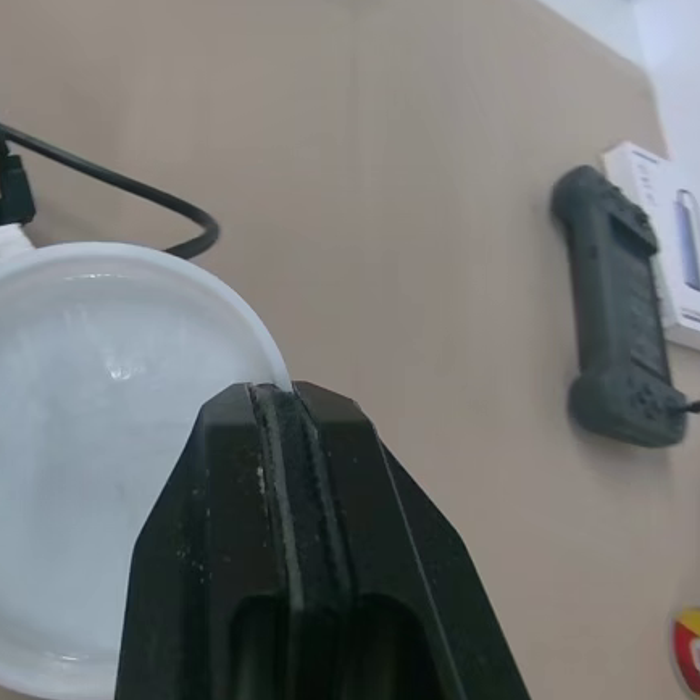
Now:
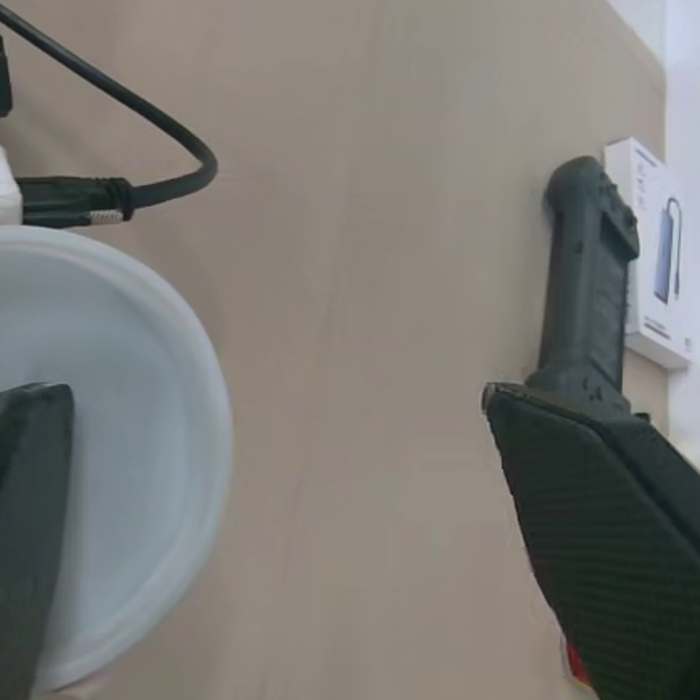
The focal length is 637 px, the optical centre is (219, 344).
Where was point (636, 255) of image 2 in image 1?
[656, 250]
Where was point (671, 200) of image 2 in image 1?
[682, 192]
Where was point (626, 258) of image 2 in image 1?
[646, 254]
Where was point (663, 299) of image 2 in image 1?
[697, 287]
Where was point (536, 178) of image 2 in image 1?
[538, 195]
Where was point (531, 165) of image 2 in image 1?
[530, 183]
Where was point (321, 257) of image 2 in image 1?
[339, 300]
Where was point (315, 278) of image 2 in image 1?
[336, 320]
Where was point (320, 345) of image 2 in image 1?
[352, 383]
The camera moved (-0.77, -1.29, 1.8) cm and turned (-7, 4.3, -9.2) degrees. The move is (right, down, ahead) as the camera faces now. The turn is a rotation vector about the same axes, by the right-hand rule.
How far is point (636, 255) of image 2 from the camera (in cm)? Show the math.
Match in image 1: (656, 250)
Lens distortion: small
Corrected for the turn = (656, 250) rotated by (7, -4.3, 9.2) degrees = (611, 242)
Parallax in x = 611 - 636 = -25 px
Pixels from centre = 611 - 219 = 392 px
Depth = (focal length * move right - pixels from centre * move ahead) / parallax = (637 * (-0.77) - 392 * 1.8) / (-25) = (-490.49 - 705.6) / (-25) = -1196.09 / (-25) = 47.8 cm
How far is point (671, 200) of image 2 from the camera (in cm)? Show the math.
Match in image 1: (682, 192)
Lens distortion: too large to triangulate
Depth: about 55.6 cm
